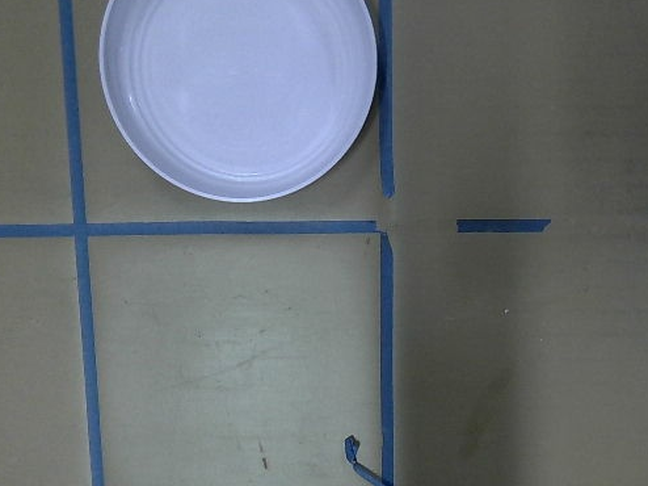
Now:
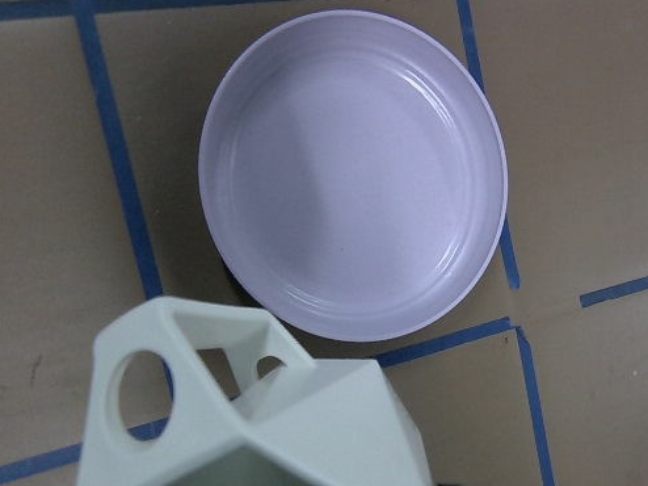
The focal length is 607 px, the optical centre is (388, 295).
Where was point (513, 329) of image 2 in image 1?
[378, 233]
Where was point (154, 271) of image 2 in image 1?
[77, 110]
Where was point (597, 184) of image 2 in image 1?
[500, 115]
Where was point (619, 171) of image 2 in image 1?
[530, 107]
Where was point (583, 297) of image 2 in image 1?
[461, 222]
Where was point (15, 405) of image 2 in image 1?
out of view
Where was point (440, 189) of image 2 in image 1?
[324, 89]
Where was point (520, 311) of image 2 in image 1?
[388, 219]
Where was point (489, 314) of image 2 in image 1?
[357, 213]
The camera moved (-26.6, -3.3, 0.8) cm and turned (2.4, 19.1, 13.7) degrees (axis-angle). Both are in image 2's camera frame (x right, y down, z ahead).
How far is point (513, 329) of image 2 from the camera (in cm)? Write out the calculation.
In image 1: (378, 233)
Lens distortion: small
With the camera's turn undone = (378, 233) rotated by (-2.4, -19.1, -13.7) degrees = (156, 285)
Disparity in x = 156 - 513 = -357 px
Pixels from centre = 156 - 388 = -232 px
Depth = (focal length · move right - pixels from centre · move ahead) / disparity = (607 · (-26.6) - (-232) · 0.8) / (-357) = (-16146.2 - (-185.6)) / (-357) = -15960.6 / (-357) = 44.7 cm
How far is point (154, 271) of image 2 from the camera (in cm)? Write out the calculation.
In image 1: (77, 110)
Lens distortion: small
With the camera's turn undone = (77, 110) rotated by (-2.4, -19.1, -13.7) degrees = (-286, 217)
Disparity in x = -286 - 154 = -440 px
Pixels from centre = -286 - 388 = -674 px
Depth = (focal length · move right - pixels from centre · move ahead) / disparity = (607 · (-26.6) - (-674) · 0.8) / (-440) = (-16146.2 - (-539.2)) / (-440) = -15607 / (-440) = 35.5 cm
